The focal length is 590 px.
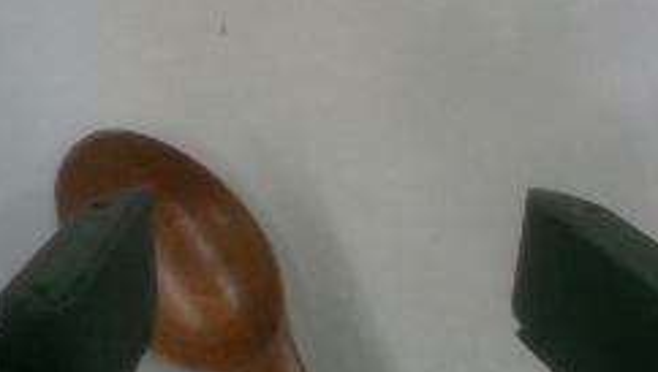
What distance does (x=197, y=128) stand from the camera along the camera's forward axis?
0.159 meters

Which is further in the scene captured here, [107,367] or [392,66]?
[392,66]

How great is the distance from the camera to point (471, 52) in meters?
0.178

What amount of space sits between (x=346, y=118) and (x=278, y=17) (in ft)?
0.117

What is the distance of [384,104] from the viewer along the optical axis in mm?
170

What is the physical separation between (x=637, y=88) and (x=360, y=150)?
0.288 feet

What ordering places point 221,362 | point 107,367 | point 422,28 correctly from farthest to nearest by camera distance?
point 422,28 → point 221,362 → point 107,367

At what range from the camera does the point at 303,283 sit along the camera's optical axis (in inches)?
6.12

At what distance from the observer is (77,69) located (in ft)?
0.517

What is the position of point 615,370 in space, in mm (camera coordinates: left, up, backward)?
(-36, -23, -77)

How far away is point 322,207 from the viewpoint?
161 millimetres

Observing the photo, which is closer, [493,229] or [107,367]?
[107,367]

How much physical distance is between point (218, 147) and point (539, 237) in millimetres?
93

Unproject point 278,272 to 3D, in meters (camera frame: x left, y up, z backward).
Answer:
(0.012, -0.021, -0.144)

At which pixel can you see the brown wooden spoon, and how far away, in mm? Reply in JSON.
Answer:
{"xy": [216, 278], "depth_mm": 135}

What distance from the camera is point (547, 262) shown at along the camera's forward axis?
0.091m

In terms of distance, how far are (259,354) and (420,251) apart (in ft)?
0.173

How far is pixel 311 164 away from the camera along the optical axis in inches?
6.41
